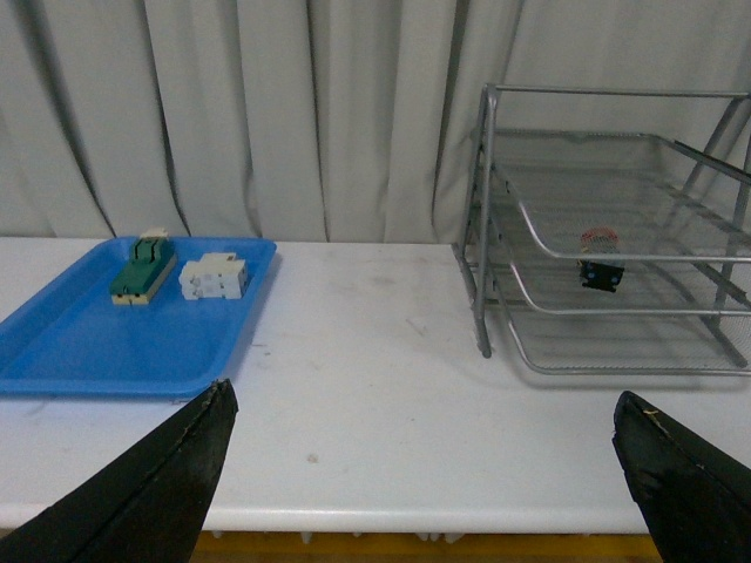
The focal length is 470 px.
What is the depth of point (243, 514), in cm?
36.0
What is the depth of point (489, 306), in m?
0.606
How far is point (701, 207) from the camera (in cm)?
57.1
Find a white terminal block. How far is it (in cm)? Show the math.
Position in the image: (217, 275)
Edge pixels: (180, 277), (246, 275)
Apparent span = √((246 - 180)² + (277 - 275)²) = 66 px
Real span ≈ 8.5 cm
Distance from the camera = focal length · real span / apparent span = 470 · 8.5 / 66 = 60.5 cm
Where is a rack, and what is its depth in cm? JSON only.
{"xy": [629, 216], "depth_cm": 65.8}
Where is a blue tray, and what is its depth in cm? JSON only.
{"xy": [72, 343], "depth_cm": 54.5}
